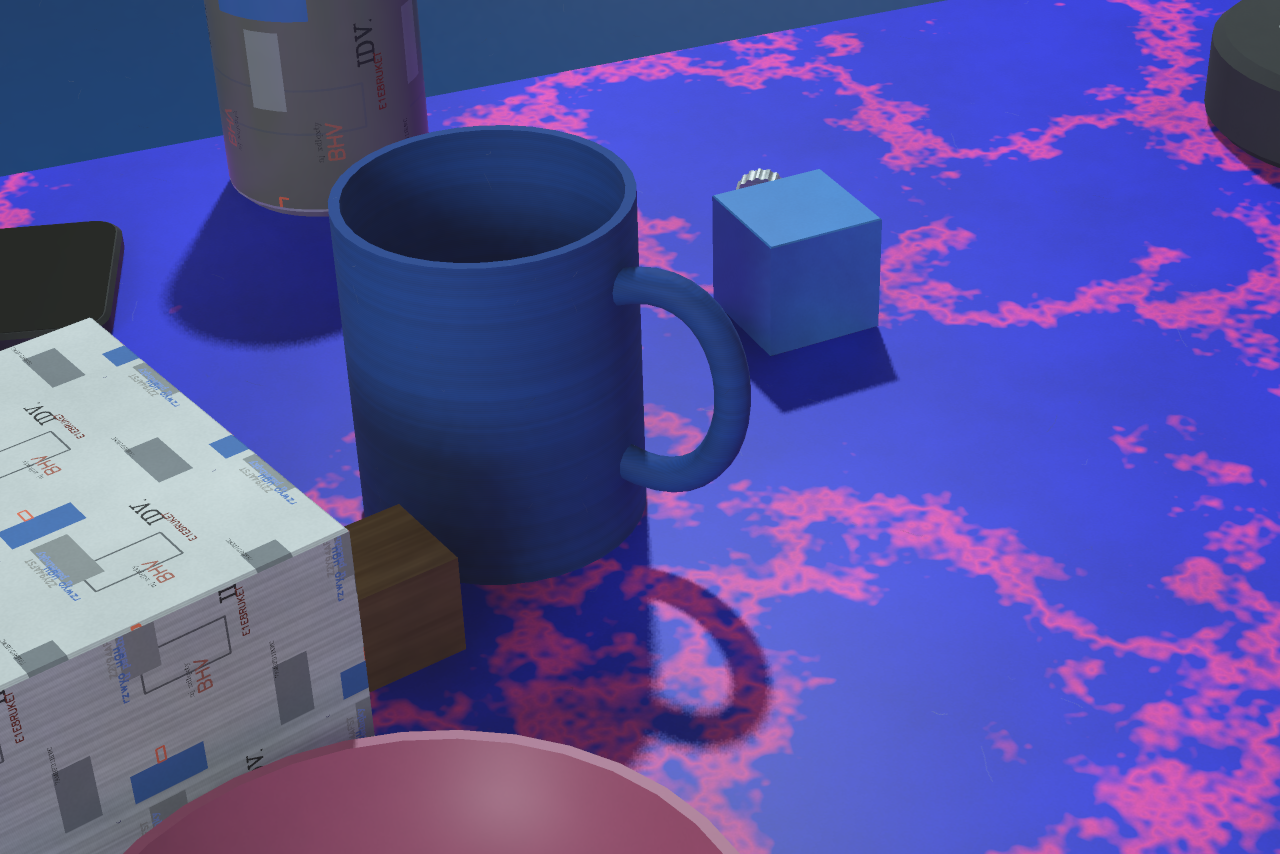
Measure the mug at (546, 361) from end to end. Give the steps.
True size ~ 12.5 cm
Opposite edges: (519, 126), (571, 570)
Size in pixels = sqrt((571 - 519)**2 + (570 - 126)**2) = 447 px
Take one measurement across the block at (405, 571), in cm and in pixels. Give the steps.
True size ~ 4.4 cm
Opposite edges: (395, 505), (420, 669)
Size in pixels = sqrt((420 - 395)**2 + (669 - 505)**2) = 166 px
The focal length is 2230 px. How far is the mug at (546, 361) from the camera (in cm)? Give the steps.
Depth = focal length * true size / size in pixels = 2230 * 12.5 / 447 = 62.4 cm
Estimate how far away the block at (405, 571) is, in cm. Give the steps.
Depth = focal length * true size / size in pixels = 2230 * 4.4 / 166 = 59.1 cm
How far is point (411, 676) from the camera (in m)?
0.58
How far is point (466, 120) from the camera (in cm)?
86.0
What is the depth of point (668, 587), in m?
0.61
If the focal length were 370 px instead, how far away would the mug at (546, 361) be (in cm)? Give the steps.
Depth = focal length * true size / size in pixels = 370 * 12.5 / 447 = 10.3 cm
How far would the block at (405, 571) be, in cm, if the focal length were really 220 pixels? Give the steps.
Depth = focal length * true size / size in pixels = 220 * 4.4 / 166 = 5.8 cm
